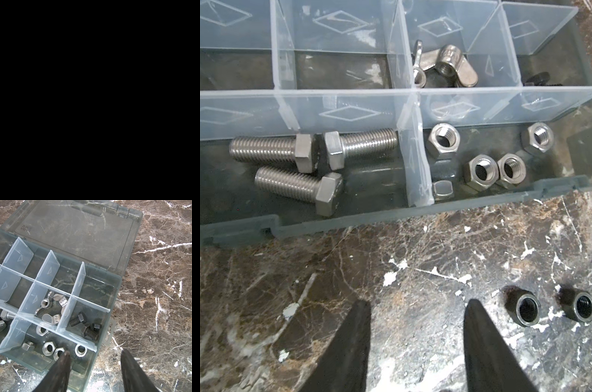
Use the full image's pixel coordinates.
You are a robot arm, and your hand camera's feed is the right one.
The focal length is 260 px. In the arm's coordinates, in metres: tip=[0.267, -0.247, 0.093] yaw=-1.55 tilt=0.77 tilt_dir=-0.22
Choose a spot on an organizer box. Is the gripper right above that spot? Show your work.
Organizer box: pixel (234, 232)
Spot straight below the gripper: (385, 285)
Error right in the picture ≈ -0.078 m
Error up in the picture ≈ 0.030 m
Picture right, in the arm's axes = (cos(yaw), sin(yaw)) = (cos(-1.55), sin(-1.55)) = (0.021, -1.000)
Picture up, in the arm's axes = (-sin(yaw), cos(yaw)) = (1.000, 0.021)
Move = error right * picture right + error up * picture up = -0.078 * (0.021, -1.000) + 0.030 * (1.000, 0.021) = (0.028, 0.079) m
Target = tip + move = (0.267, -0.247) + (0.028, 0.079) = (0.295, -0.168) m
Length of the move = sqrt(0.028^2 + 0.079^2) = 0.084 m
Lined up (within 0.02 m)? 0.084 >= 0.02, so no
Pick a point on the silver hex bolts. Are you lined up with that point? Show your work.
Silver hex bolts: pixel (277, 149)
Spot straight below the gripper: (385, 285)
Error right in the picture ≈ -0.074 m
Error up in the picture ≈ 0.080 m
Picture right, in the arm's axes = (cos(yaw), sin(yaw)) = (cos(-1.55), sin(-1.55)) = (0.021, -1.000)
Picture up, in the arm's axes = (-sin(yaw), cos(yaw)) = (1.000, 0.021)
Move = error right * picture right + error up * picture up = -0.074 * (0.021, -1.000) + 0.080 * (1.000, 0.021) = (0.078, 0.076) m
Target = tip + move = (0.267, -0.247) + (0.078, 0.076) = (0.345, -0.171) m
Length of the move = sqrt(0.078^2 + 0.076^2) = 0.109 m
Lined up (within 0.02 m)? 0.109 >= 0.02, so no
